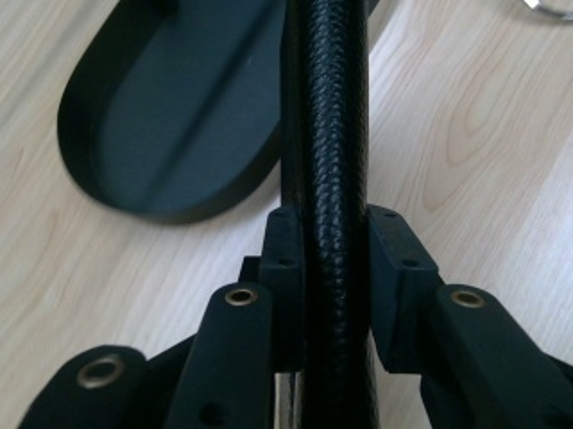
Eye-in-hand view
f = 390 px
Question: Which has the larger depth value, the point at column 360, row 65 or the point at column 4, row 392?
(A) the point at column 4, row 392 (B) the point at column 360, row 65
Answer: A

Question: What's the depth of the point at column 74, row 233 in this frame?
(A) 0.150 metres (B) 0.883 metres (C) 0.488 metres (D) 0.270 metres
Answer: D

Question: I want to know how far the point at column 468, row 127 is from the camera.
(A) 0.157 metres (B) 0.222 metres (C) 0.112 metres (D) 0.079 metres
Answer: B

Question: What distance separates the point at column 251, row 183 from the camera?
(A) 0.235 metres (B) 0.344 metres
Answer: A

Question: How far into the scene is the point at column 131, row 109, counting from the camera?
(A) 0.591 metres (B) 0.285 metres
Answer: B

